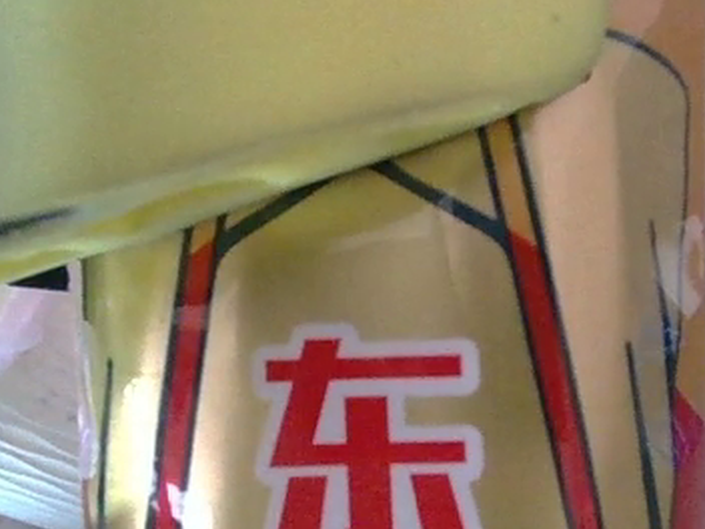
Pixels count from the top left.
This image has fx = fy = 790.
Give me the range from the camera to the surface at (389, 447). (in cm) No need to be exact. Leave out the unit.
6
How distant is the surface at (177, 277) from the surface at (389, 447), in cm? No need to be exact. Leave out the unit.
2
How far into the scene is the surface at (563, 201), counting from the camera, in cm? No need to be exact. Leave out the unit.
6
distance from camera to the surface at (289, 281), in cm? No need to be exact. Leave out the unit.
6
